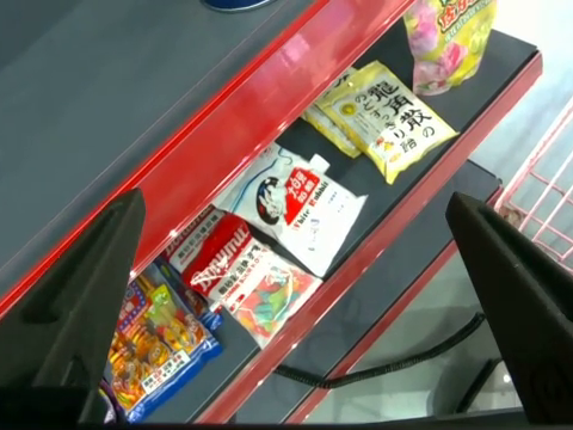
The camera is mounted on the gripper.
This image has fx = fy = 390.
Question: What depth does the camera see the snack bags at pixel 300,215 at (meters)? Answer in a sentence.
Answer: The snack bags at pixel 300,215 have a depth from the camera of 0.573 m.

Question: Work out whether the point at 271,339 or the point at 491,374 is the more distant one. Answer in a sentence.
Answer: Ranking the point at 271,339 and the point at 491,374 by depth, the farther comes out as the point at 491,374.

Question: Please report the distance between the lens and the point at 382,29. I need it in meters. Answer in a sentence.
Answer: The camera sees the point at 382,29 at a depth of 0.230 m.

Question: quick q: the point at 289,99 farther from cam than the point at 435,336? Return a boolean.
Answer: False

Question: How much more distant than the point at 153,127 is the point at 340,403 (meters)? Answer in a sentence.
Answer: Measured from the camera, the point at 340,403 sits behind the point at 153,127 by 0.756 m.

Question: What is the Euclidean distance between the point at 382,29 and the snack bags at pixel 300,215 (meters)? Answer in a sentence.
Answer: The vector from the point at 382,29 to the snack bags at pixel 300,215 has a length of 0.361 m.

